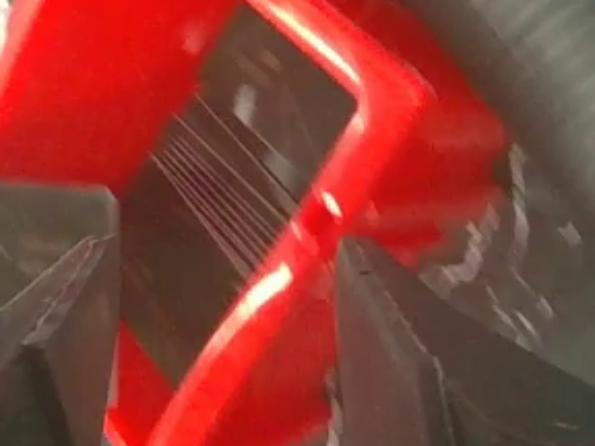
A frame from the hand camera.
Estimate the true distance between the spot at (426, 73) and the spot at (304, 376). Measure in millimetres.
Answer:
Straight line: 95 millimetres.
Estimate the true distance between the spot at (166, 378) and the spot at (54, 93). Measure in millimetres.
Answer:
Straight line: 104 millimetres.
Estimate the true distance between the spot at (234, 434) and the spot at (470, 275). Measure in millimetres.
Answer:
Straight line: 77 millimetres.
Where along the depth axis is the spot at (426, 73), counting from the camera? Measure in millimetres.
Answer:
Roughly 212 millimetres from the viewpoint.
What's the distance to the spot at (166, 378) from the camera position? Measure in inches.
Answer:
It's about 11.9 inches away.
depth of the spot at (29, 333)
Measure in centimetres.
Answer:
Looks like 9.7 centimetres.
